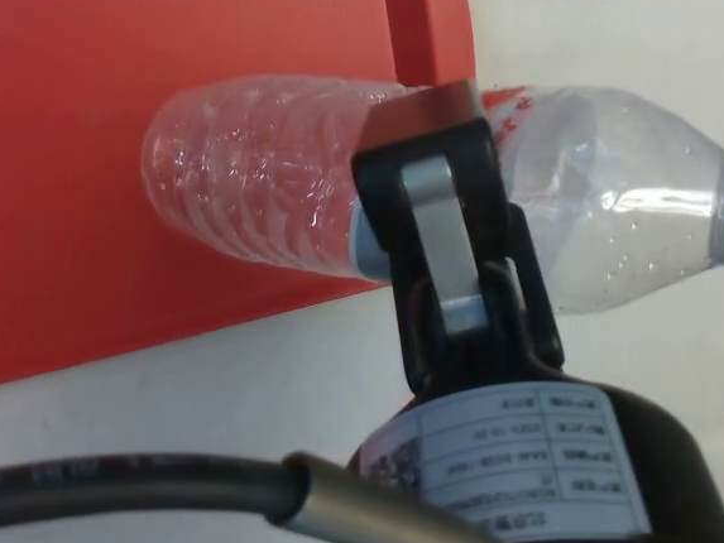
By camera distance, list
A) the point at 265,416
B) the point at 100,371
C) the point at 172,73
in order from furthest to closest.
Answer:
1. the point at 265,416
2. the point at 100,371
3. the point at 172,73

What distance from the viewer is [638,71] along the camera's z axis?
1.524 feet

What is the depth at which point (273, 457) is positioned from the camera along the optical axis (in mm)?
486

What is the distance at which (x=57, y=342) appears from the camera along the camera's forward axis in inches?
16.82

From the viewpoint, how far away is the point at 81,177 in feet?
1.328

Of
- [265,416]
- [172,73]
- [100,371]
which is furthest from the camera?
[265,416]

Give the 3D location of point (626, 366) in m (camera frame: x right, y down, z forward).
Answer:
(0.181, 0.066, 0.529)

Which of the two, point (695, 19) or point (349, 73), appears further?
point (695, 19)

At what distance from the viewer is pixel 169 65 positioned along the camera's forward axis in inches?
15.67

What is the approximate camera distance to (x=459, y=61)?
0.404 m

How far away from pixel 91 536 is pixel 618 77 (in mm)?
422

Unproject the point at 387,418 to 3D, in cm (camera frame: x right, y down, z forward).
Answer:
(1.6, 9.6, 49.7)

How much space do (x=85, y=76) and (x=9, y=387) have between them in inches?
6.99

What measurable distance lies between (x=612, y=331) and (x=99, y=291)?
327 mm

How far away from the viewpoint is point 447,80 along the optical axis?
407mm

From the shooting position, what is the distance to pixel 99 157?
1.324 feet

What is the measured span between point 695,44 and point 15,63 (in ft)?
1.252

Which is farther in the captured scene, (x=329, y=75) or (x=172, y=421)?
(x=172, y=421)

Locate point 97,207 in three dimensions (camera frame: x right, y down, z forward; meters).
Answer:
(-0.140, -0.034, 0.411)

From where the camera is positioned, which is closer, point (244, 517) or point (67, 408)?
point (67, 408)

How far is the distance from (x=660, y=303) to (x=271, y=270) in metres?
0.265

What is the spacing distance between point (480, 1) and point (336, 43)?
0.084 meters

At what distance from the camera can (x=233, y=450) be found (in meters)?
0.477
